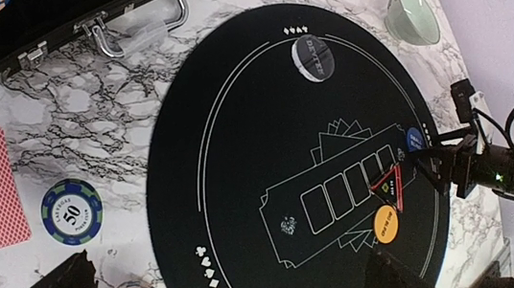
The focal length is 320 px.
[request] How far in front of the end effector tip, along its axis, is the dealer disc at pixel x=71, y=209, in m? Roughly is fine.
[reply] Approximately 0.08 metres.
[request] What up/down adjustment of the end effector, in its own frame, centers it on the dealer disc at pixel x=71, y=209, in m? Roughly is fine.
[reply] The gripper should go 0.05 metres down.
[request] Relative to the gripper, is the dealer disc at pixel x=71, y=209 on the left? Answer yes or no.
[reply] Yes.
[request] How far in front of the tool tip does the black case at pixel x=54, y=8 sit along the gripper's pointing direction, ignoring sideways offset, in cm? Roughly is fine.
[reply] 20 centimetres more.
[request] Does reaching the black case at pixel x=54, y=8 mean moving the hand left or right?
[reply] left
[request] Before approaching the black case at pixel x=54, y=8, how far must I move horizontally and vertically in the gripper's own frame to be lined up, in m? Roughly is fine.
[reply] It's 0.15 metres left and 0.06 metres up in the gripper's frame.
